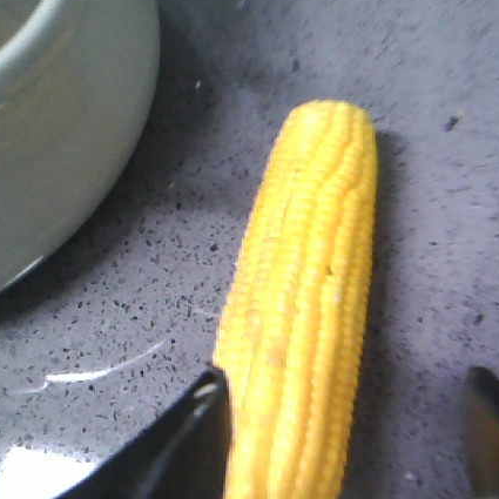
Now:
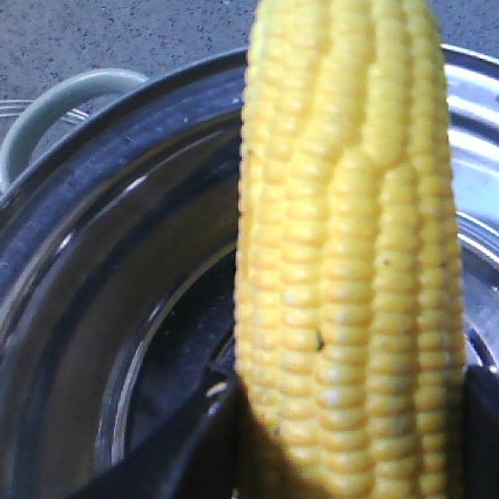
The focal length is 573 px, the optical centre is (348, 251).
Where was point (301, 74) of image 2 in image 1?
moved
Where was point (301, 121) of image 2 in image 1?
moved
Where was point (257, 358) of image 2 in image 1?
moved
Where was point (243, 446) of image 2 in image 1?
on the gripper
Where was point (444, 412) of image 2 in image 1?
moved
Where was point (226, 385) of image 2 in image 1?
on the gripper
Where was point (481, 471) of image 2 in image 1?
on the gripper
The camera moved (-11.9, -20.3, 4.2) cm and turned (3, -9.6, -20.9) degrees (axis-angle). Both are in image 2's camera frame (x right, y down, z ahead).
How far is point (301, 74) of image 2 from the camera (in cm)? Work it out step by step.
Match in image 1: it moved, so can't triangulate
Depth ≈ 10.0 cm
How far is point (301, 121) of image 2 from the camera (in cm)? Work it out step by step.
Match in image 1: it moved, so can't triangulate
Depth ≈ 10.0 cm
